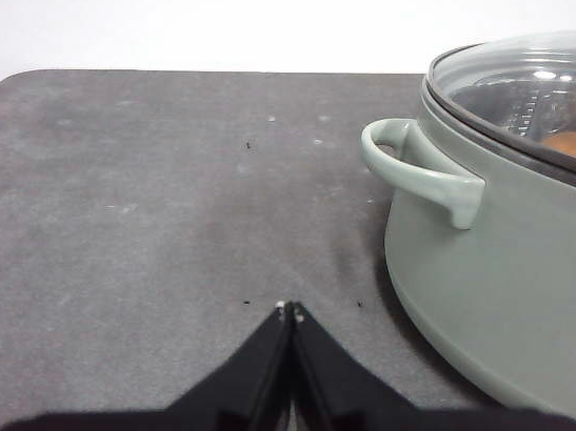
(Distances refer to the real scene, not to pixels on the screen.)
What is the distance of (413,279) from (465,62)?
5.49 inches

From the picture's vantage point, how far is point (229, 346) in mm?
271

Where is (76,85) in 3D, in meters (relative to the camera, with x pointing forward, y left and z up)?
(0.667, 0.292, 0.179)

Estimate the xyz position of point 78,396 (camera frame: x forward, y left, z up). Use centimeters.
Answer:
(24.1, 10.5, -9.2)

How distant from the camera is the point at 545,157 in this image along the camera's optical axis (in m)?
0.176

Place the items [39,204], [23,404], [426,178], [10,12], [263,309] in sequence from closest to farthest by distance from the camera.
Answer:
[426,178] → [23,404] → [263,309] → [39,204] → [10,12]

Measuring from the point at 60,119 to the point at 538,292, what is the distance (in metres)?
0.536

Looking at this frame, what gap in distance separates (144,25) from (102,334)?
0.558 metres

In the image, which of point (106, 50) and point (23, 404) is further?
point (106, 50)

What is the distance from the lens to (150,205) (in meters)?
0.400

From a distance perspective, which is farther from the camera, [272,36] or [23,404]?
[272,36]

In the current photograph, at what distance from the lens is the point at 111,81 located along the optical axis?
0.684 metres

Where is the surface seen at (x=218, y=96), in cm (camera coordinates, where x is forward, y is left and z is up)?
(64.4, 9.3, 16.0)

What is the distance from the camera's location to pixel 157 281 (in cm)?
31.7

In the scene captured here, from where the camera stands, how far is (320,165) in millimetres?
471

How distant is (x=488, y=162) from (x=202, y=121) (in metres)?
0.421

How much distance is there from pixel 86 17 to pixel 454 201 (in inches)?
26.36

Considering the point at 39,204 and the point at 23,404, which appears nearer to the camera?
the point at 23,404

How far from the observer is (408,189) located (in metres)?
0.206

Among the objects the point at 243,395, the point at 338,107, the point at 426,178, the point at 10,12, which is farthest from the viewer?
the point at 10,12

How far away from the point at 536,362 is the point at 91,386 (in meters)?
0.212

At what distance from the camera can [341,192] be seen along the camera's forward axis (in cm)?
42.6

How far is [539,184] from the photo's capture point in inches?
6.99
